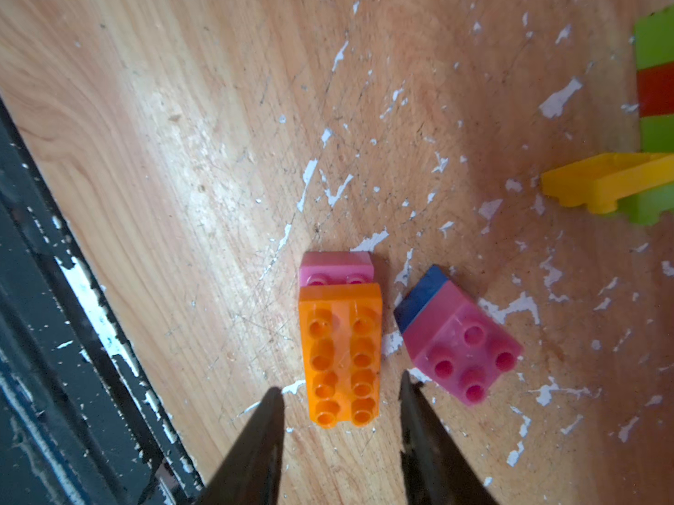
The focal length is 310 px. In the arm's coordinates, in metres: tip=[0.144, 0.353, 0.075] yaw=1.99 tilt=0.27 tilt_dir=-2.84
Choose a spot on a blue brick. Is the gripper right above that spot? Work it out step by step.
Blue brick: at (433, 280)
Where the gripper would land: (343, 358)
Offset right in the picture ≈ 0.041 m
Offset up in the picture ≈ 0.019 m
Picture right, in the arm's axes = (cos(yaw), sin(yaw)) = (cos(1.99), sin(1.99)) = (-0.407, 0.913)
Picture up, in the arm's axes = (-sin(yaw), cos(yaw)) = (-0.913, -0.407)
Move = offset right × picture right + offset up × picture up = 0.041 × (-0.407, 0.913) + 0.019 × (-0.913, -0.407) = (-0.034, 0.030) m
Target = tip + move = (0.144, 0.353) + (-0.034, 0.030) = (0.110, 0.383) m
Length of the move = √((-0.034)² + 0.030²) = 0.045 m
Lined up (within 0.02 m)? 0.045 ≥ 0.02, so no
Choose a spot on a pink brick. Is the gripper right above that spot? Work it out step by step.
Pink brick: at (464, 351)
Where the gripper would land: (343, 358)
Offset right in the picture ≈ 0.046 m
Offset up in the picture ≈ 0.002 m
Picture right, in the arm's axes = (cos(yaw), sin(yaw)) = (cos(1.99), sin(1.99)) = (-0.407, 0.913)
Picture up, in the arm's axes = (-sin(yaw), cos(yaw)) = (-0.913, -0.407)
Move = offset right × picture right + offset up × picture up = 0.046 × (-0.407, 0.913) + 0.002 × (-0.913, -0.407) = (-0.021, 0.041) m
Target = tip + move = (0.144, 0.353) + (-0.021, 0.041) = (0.123, 0.394) m
Length of the move = √((-0.021)² + 0.041²) = 0.046 m
Lined up (within 0.02 m)? 0.046 ≥ 0.02, so no
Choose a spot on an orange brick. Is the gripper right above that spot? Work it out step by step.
Orange brick: at (341, 310)
Where the gripper would land: (343, 358)
Offset right in the picture ≈ -0.002 m
Offset up in the picture ≈ 0.018 m
Picture right, in the arm's axes = (cos(yaw), sin(yaw)) = (cos(1.99), sin(1.99)) = (-0.407, 0.913)
Picture up, in the arm's axes = (-sin(yaw), cos(yaw)) = (-0.913, -0.407)
Move = offset right × picture right + offset up × picture up = -0.002 × (-0.407, 0.913) + 0.018 × (-0.913, -0.407) = (-0.016, -0.009) m
Target = tip + move = (0.144, 0.353) + (-0.016, -0.009) = (0.128, 0.344) m
Length of the move = √((-0.016)² + (-0.009)²) = 0.018 m
Lined up (within 0.02 m)? 0.018 < 0.02, so yes
